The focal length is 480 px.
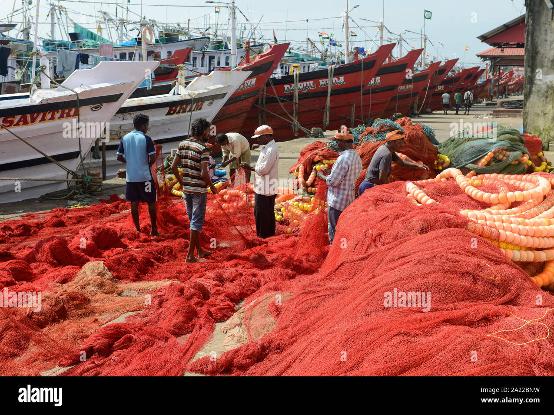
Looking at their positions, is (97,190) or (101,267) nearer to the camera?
(101,267)

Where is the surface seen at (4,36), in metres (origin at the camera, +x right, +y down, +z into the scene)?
(-16.55, -10.43, 29.55)

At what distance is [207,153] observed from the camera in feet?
18.7

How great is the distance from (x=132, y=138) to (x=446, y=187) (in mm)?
4038

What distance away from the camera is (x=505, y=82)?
56672 mm

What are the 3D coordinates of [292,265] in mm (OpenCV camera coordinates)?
(163, 621, 5183)

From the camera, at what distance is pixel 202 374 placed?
3.21 metres

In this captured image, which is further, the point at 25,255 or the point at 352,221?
the point at 25,255

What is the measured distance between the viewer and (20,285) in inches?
181

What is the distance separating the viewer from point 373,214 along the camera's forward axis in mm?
4418

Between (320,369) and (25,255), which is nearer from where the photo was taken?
(320,369)

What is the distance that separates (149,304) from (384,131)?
15.4 ft

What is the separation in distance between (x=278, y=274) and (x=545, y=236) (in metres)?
2.45

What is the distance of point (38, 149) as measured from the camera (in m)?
9.17

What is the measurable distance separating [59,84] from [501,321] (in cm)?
889

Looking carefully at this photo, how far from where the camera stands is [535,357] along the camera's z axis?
7.97 ft

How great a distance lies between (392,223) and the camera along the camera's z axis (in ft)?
13.4

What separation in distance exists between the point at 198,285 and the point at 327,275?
1.20m

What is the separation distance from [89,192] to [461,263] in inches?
322

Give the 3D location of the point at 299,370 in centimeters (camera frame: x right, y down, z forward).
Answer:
(13, 95, 282)

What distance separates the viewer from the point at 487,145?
23.4ft
